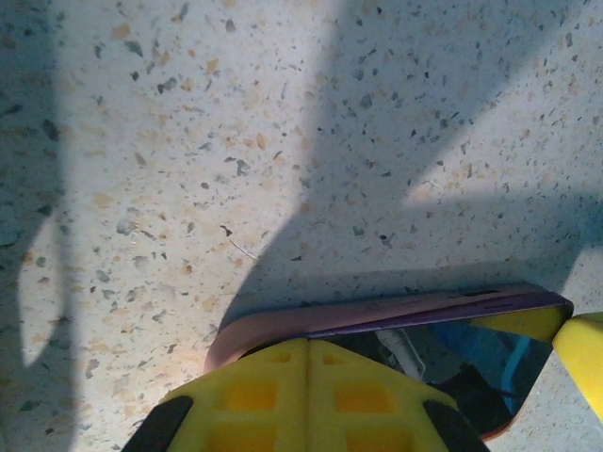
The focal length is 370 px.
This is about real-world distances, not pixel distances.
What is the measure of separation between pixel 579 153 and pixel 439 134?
80 mm

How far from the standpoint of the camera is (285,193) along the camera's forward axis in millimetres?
91

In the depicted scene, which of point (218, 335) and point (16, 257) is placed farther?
point (218, 335)

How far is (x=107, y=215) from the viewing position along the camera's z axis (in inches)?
2.91

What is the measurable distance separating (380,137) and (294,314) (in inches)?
2.07

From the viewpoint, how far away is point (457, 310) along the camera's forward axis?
118mm

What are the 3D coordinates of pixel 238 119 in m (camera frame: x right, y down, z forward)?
(-0.014, -0.023, 0.080)

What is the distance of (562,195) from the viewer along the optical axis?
15.0 centimetres

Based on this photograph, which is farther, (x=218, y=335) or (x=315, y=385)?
(x=218, y=335)

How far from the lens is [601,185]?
6.35 inches

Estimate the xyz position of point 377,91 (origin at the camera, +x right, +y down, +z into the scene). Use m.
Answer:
(0.019, -0.034, 0.094)

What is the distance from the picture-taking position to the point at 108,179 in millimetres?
72

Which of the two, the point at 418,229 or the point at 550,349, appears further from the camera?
the point at 550,349

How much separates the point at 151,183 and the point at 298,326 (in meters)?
0.05

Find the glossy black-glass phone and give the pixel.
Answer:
(444, 367)

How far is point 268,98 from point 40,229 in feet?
0.17

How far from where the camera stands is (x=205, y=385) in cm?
6.7

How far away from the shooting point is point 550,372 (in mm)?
198
